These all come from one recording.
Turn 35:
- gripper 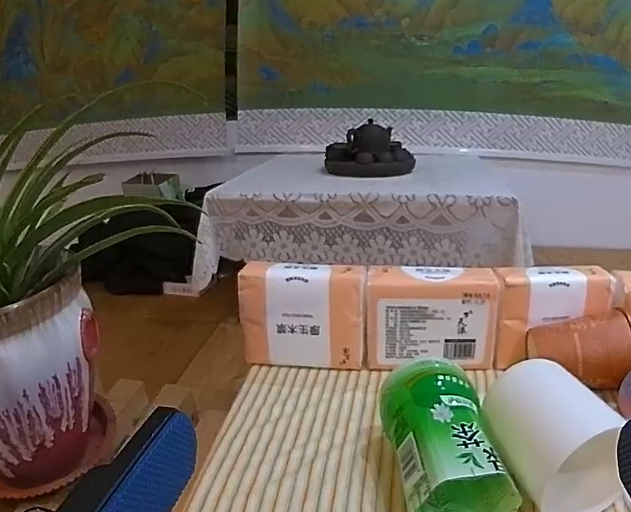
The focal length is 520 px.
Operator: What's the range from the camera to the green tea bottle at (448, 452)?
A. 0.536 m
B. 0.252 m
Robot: B.
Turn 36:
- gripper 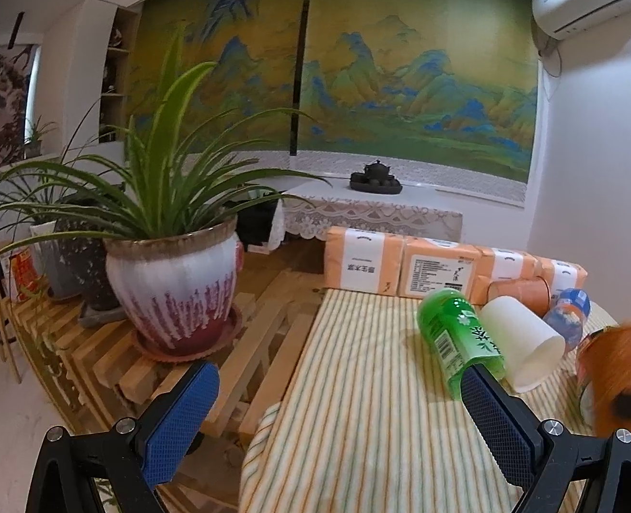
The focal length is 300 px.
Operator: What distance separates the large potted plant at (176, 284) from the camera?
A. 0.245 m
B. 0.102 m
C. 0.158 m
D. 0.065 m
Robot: A.
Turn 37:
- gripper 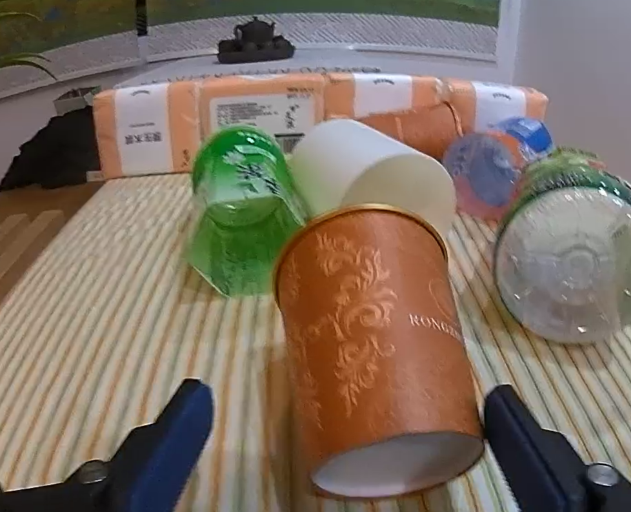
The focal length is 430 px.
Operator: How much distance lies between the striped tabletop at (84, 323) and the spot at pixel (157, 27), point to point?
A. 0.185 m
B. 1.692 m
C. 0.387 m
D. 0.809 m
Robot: B.
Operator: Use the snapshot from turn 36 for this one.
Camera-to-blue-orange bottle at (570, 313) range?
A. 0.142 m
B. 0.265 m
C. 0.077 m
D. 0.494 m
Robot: B.
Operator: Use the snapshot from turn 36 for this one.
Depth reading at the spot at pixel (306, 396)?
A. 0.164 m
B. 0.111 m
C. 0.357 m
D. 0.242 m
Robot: D.
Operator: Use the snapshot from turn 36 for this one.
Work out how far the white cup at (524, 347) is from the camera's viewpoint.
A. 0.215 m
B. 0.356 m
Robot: A.
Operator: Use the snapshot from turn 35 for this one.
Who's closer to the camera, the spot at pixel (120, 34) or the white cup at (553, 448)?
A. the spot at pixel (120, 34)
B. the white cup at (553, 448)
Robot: B.
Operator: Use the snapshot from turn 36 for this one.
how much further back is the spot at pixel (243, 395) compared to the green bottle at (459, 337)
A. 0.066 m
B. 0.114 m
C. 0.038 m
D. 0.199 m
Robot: C.
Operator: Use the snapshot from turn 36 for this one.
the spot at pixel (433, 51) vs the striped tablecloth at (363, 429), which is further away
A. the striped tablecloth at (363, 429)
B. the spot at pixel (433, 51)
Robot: B.
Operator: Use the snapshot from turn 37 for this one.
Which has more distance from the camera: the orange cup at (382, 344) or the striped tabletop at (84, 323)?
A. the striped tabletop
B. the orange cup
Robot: A.
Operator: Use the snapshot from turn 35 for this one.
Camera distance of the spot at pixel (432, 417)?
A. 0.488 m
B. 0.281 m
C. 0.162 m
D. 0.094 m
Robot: B.
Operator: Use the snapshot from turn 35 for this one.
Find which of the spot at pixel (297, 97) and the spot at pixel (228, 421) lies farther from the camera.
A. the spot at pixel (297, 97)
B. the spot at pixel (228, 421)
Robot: A.
